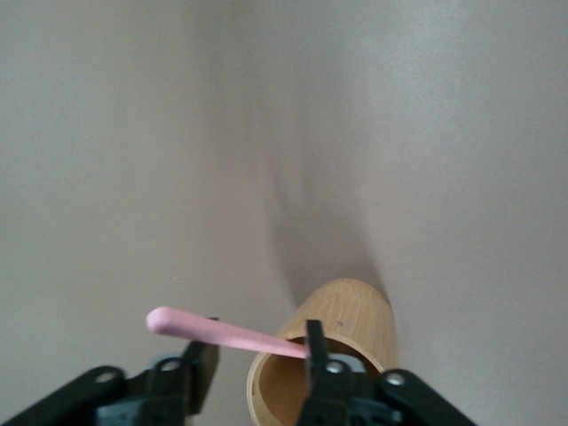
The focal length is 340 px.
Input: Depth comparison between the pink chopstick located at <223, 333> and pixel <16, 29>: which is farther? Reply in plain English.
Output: In this photo, of the pink chopstick located at <223, 333> and pixel <16, 29>, the more distant one is pixel <16, 29>.
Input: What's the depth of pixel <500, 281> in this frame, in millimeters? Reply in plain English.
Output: Relative to the camera, pixel <500, 281> sits at a depth of 257 millimeters.
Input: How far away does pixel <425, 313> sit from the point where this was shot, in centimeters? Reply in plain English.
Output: Looking through the camera, pixel <425, 313> is about 27.3 centimeters away.
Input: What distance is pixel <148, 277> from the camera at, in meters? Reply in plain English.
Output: Pixel <148, 277> appears at a camera distance of 0.349 meters.
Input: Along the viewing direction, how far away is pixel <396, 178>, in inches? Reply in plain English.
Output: Pixel <396, 178> lies at roughly 10.8 inches from the camera.
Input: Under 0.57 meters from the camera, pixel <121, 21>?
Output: Yep.
